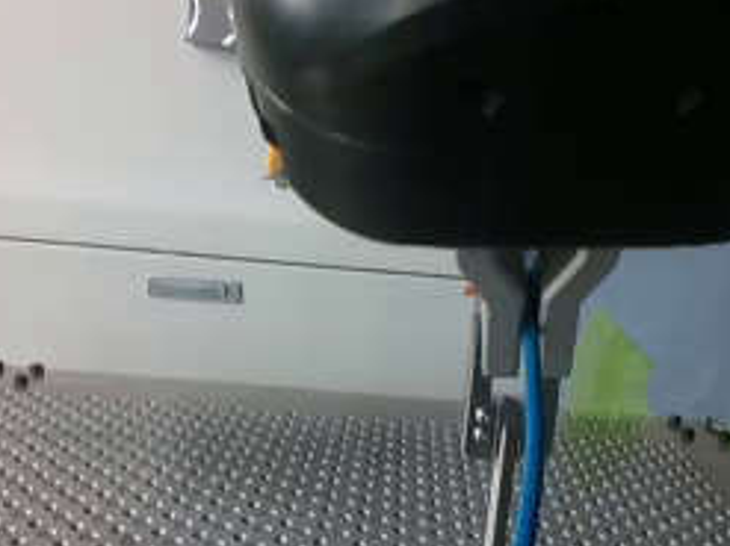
A straight line from the thin post @ 495,520 to the surface at 285,270 would be 0.875 meters long.
Of the surface at 409,293 and the thin post @ 495,520, the one nearer the lens is the thin post @ 495,520.
From the lens, the surface at 297,314 is about 1.170 meters away.
The z-distance from the camera to the surface at 332,394 is 0.705 meters.
The direct distance between the surface at 99,278 and the surface at 211,116 works out to 0.346 meters.
The image puts the surface at 690,506 at a depth of 0.530 meters.
In camera coordinates, the surface at 285,270 has a depth of 1.163 meters.
